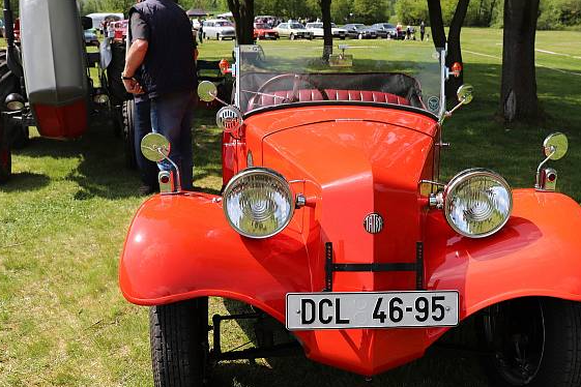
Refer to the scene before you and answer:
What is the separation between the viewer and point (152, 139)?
2.98 metres

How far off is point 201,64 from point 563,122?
21.1 ft

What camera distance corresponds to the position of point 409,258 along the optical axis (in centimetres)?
255

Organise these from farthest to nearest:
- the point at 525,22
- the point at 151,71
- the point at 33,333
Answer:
1. the point at 525,22
2. the point at 151,71
3. the point at 33,333

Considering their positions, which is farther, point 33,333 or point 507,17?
point 507,17

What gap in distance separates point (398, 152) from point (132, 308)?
214 cm

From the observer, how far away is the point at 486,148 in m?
8.55

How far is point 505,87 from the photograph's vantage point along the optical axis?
32.8 ft

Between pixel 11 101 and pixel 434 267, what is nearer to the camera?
pixel 434 267

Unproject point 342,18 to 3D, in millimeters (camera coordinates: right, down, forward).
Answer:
(5644, -19102, 63059)

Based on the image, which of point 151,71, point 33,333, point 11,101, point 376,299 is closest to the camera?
point 376,299

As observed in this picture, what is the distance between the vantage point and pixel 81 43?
6259mm

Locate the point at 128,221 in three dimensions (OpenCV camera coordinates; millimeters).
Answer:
(-1468, 256, 5465)

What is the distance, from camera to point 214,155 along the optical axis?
8038 millimetres

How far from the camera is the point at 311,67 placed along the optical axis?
3983mm

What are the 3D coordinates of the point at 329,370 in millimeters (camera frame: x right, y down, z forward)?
(216, 962, 3222)

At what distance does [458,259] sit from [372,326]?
53 cm

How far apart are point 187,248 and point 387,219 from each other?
0.87 meters

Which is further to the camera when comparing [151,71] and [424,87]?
[151,71]

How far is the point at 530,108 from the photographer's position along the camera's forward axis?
9.93 metres

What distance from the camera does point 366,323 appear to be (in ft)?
7.76

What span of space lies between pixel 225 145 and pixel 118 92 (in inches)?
144

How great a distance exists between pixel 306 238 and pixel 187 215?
555mm
